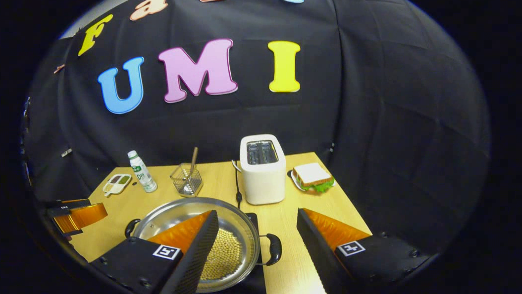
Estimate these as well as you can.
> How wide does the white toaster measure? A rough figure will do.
115mm
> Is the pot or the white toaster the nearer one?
the pot
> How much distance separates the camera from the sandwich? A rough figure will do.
484mm
